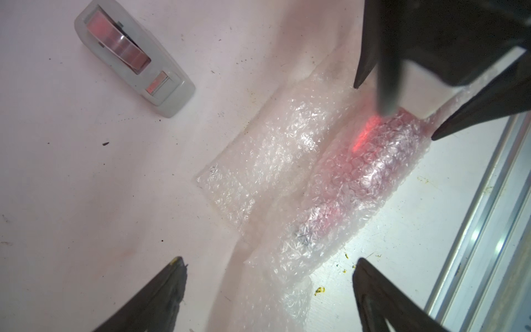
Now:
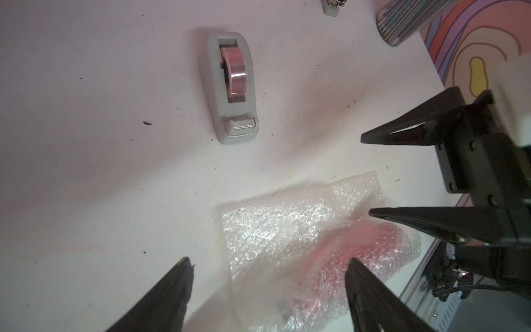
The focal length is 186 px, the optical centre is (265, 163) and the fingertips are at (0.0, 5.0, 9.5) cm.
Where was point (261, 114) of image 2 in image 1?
[188, 59]
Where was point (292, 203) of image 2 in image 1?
[269, 127]
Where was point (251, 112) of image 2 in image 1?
[162, 67]
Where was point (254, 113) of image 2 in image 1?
[168, 66]
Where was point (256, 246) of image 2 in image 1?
[250, 188]
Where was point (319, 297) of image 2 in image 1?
[335, 199]
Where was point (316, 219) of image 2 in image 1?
[303, 126]
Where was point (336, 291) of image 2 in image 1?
[351, 186]
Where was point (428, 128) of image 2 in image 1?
out of view
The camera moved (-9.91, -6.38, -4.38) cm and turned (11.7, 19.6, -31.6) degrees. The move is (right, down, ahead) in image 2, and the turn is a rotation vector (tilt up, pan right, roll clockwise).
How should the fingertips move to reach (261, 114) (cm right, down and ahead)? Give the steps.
In image 1: (188, 59)
Lens distortion: small
With the camera's turn undone = (188, 59) rotated by (-11.7, -19.6, 31.6) degrees = (182, 49)
Parallax in x = 182 − 261 = -79 px
Pixels from centre = 182 − 265 = -83 px
Depth = (focal length × move right − pixels from centre × move ahead) ÷ parallax = (186 × (-9.91) − (-83) × (-4.38)) ÷ (-79) = (-1843.26 − 363.54) ÷ (-79) = -2206.8 ÷ (-79) = 27.9 cm
Right of the camera ≈ -0.6 cm
Down from the camera ≈ -6.9 cm
From the fingertips = (right, down, depth) − fingertips = (-0.6, -6.9, 27.9) − (0.0, 5.0, 9.5) = (-0.6, -11.9, 18.4) cm
Between the fingers? no
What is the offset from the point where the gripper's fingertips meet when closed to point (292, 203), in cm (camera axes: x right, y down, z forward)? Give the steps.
In image 1: (269, 127)
Lens distortion: small
With the camera's turn undone = (269, 127) rotated by (-11.7, -19.6, 31.6) degrees = (216, 153)
Parallax in x = 216 − 292 = -76 px
Pixels from centre = 216 − 265 = -49 px
Depth = (focal length × move right − pixels from centre × move ahead) ÷ parallax = (186 × (-9.91) − (-49) × (-4.38)) ÷ (-76) = (-1843.26 − 214.62) ÷ (-76) = -2057.88 ÷ (-76) = 27.1 cm
Right of the camera ≈ 3.9 cm
Down from the camera ≈ 5.5 cm
From the fingertips = (right, down, depth) − fingertips = (3.9, 5.5, 27.1) − (0.0, 5.0, 9.5) = (3.9, 0.5, 17.6) cm
Between the fingers? no
